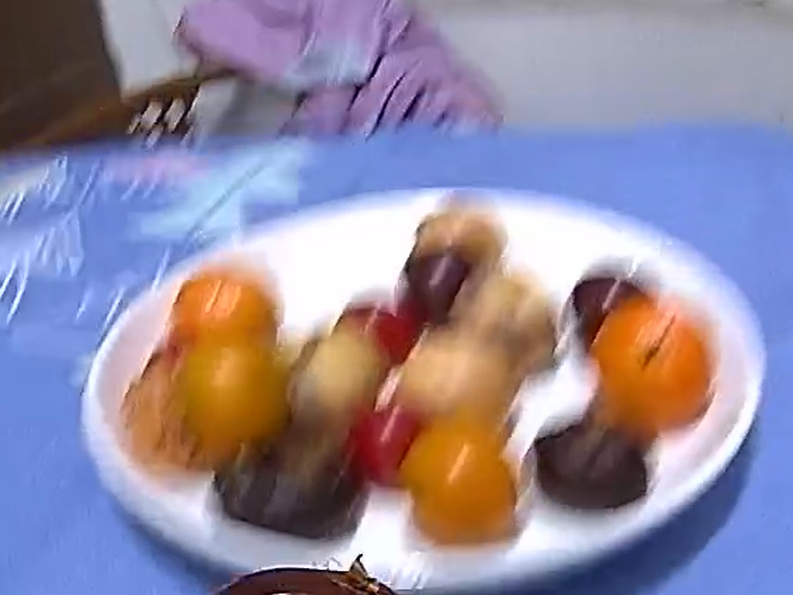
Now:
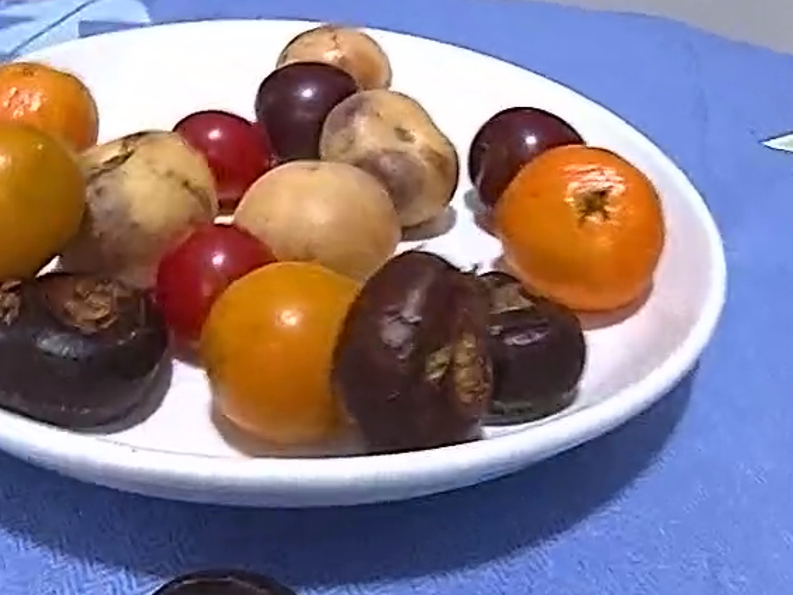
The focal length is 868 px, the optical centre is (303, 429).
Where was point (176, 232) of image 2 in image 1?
[357, 410]
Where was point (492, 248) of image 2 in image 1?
[586, 388]
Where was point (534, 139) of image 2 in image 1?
[608, 303]
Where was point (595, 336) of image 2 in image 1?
[664, 446]
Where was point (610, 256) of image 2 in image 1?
[669, 388]
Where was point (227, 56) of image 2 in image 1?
[370, 229]
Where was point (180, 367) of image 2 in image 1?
[370, 503]
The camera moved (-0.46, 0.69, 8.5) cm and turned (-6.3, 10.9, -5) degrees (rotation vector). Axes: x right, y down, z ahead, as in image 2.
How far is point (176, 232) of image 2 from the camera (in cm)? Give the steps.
Same point in image 1: (357, 410)
Lens distortion: small
Corrected for the turn = (357, 410) rotated by (6.3, -10.9, 5) degrees = (197, 311)
Parallax in y = 311 - 232 = 79 px
Pixels from centre = 311 - 429 = -118 px
Depth = (focal length * move down - pixels from centre * move ahead) / parallax = (868 * 0.69 - (-118) * 8.5) / 79 = (598.92 - (-1003)) / 79 = 1601.92 / 79 = 20.3 cm
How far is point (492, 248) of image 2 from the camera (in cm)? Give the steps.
Same point in image 1: (586, 388)
Lens distortion: too large to triangulate
Estimated depth: about 25.8 cm
